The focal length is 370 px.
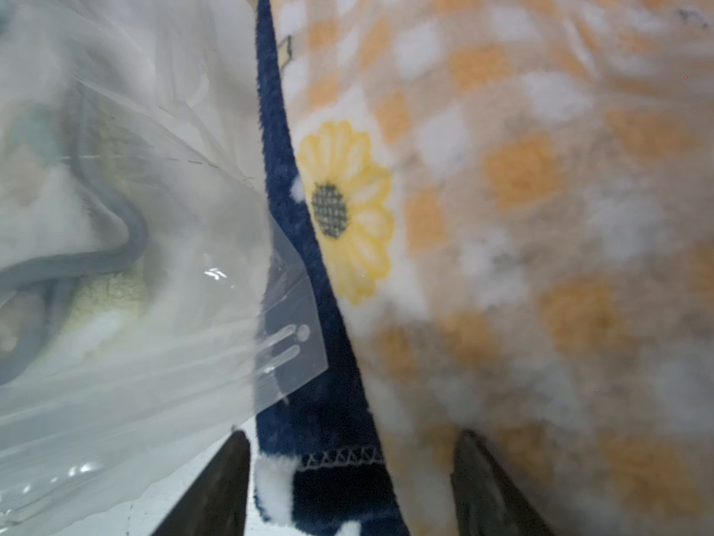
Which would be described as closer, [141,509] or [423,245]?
[423,245]

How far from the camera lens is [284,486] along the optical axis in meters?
0.131

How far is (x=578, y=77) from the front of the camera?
3.89 inches

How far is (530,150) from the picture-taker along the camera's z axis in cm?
9.3

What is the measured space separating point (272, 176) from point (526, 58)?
98mm

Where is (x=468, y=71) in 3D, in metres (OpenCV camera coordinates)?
(0.030, -0.050, 0.097)

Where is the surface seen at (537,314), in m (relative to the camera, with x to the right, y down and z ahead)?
(0.043, 0.010, 0.091)

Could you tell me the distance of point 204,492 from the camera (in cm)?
7.4

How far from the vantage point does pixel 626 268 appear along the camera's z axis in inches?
3.39

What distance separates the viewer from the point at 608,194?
8.8 centimetres

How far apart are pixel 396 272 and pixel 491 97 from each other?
0.050 metres

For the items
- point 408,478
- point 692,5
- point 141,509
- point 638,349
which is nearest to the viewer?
point 638,349

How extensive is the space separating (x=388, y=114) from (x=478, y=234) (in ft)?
0.135

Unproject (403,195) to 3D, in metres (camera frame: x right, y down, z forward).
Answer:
(0.013, -0.020, 0.104)

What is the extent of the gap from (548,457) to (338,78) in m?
0.114

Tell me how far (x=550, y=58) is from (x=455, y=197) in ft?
0.145

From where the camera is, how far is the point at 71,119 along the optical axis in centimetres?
18.6

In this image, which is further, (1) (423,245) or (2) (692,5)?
(2) (692,5)

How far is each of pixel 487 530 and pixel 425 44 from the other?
109mm

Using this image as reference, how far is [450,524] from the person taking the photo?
10.2cm

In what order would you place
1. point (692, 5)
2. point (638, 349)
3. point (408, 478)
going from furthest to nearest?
point (692, 5) > point (408, 478) > point (638, 349)

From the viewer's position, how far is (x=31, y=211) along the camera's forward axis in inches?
6.82
